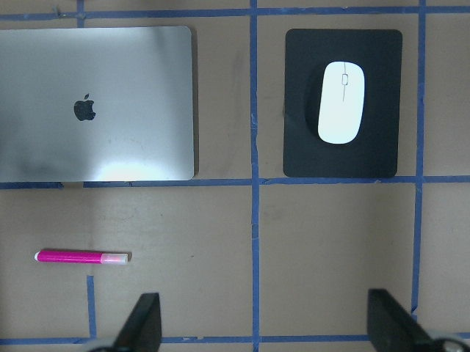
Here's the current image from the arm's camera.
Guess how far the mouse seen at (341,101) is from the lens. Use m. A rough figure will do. Approximately 0.47 m
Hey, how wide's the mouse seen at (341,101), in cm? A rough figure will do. Approximately 6 cm
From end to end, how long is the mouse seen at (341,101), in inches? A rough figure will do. Approximately 4 in
